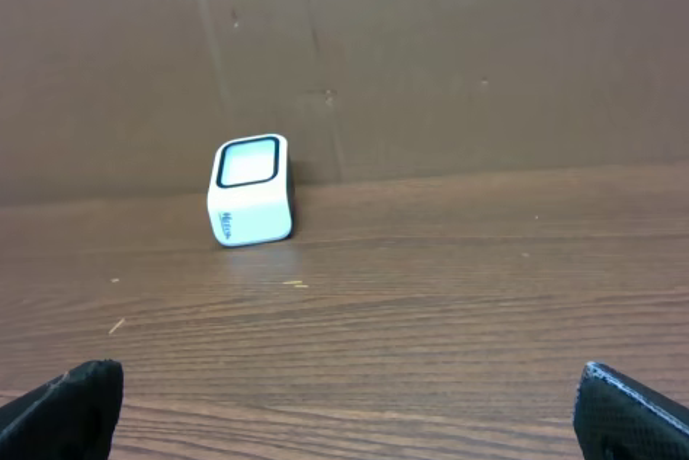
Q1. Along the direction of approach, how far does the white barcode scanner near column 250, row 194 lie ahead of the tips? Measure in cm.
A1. The white barcode scanner near column 250, row 194: 40.7 cm.

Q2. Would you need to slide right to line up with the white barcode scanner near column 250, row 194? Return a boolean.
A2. False

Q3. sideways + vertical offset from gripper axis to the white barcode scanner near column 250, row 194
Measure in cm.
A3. The gripper should go 10.6 cm left and 12.3 cm down.

